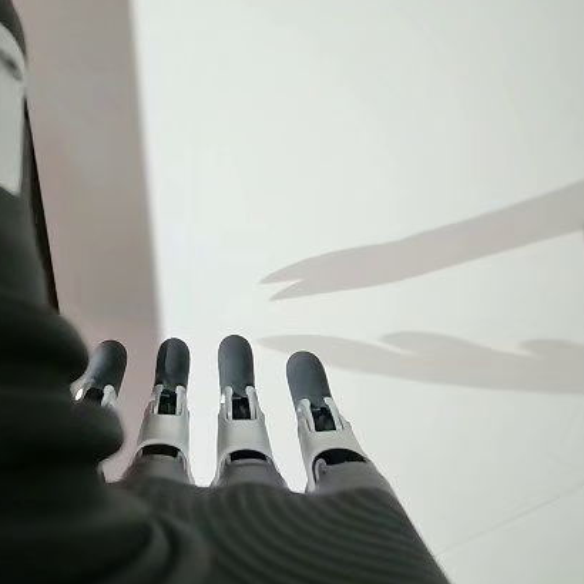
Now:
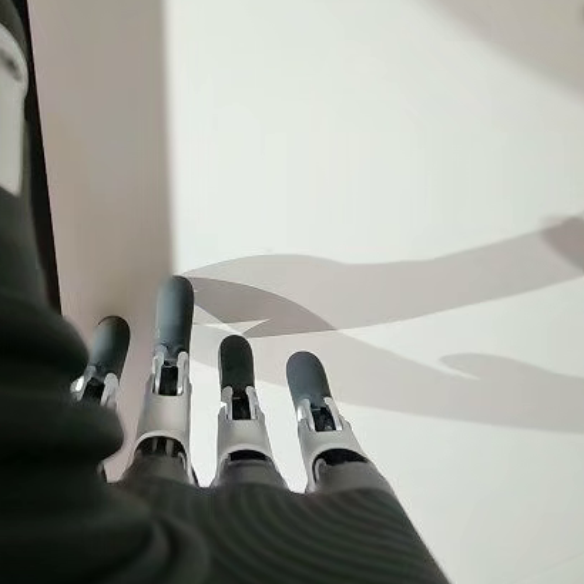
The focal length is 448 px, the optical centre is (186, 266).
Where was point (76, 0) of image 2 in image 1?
[60, 8]
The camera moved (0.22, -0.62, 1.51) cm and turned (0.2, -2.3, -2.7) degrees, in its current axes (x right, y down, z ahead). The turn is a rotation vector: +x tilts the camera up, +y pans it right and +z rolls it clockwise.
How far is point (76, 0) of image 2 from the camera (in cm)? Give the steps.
Same point in image 1: (60, 8)
Lens distortion: too large to triangulate
Depth by eye: about 14.8 cm
